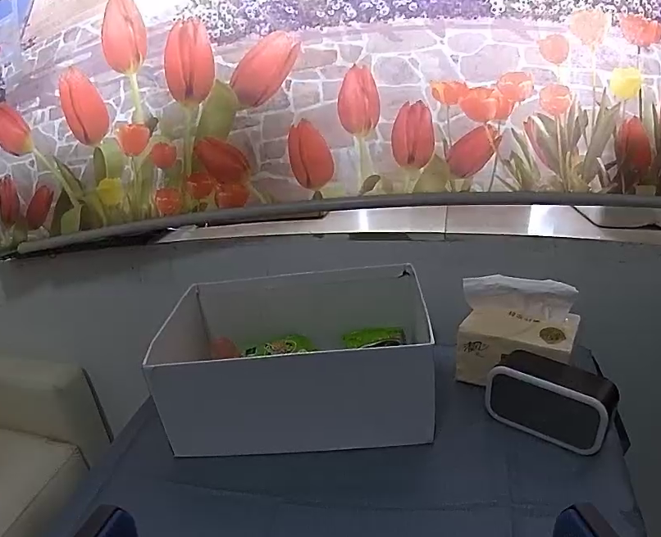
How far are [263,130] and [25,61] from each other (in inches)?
18.10

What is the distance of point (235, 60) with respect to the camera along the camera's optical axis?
26.12 inches

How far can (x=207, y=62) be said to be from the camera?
67.1 cm

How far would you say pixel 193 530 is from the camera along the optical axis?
0.410 metres

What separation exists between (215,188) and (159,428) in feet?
1.189

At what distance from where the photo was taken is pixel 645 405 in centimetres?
71.5

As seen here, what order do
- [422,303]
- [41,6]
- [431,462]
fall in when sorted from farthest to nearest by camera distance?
[41,6], [422,303], [431,462]

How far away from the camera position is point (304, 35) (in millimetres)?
637

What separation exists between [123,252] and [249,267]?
0.818 feet

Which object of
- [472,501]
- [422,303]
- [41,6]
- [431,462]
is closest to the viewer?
[472,501]

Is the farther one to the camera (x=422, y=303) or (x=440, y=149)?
(x=440, y=149)

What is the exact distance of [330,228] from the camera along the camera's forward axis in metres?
0.780

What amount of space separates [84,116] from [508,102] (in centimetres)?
63.5

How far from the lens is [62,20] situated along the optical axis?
665 millimetres

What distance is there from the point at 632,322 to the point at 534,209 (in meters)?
0.247

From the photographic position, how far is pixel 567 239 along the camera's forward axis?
67.0cm

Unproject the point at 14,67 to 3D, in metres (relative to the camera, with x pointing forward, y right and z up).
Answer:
(0.716, -0.547, 0.383)

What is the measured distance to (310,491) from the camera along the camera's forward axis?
447 millimetres

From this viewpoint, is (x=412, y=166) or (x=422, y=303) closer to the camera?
(x=422, y=303)

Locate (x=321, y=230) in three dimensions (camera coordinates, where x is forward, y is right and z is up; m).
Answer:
(0.776, -0.013, 0.058)

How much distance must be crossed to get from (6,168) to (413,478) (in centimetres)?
85.5

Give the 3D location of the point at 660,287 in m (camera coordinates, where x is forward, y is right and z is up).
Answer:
(0.648, 0.497, -0.007)
